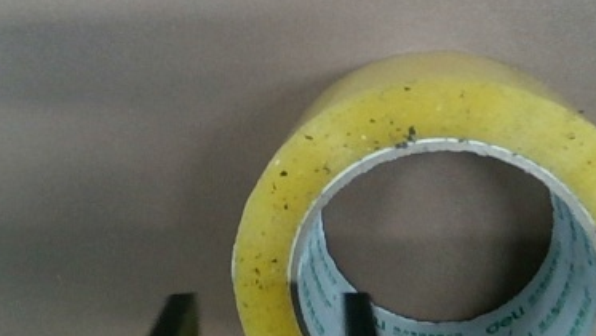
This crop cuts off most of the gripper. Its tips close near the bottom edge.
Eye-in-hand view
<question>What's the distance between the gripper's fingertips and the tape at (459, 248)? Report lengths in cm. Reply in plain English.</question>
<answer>Measured from the fingertips, the tape at (459, 248) is 7.1 centimetres away.</answer>
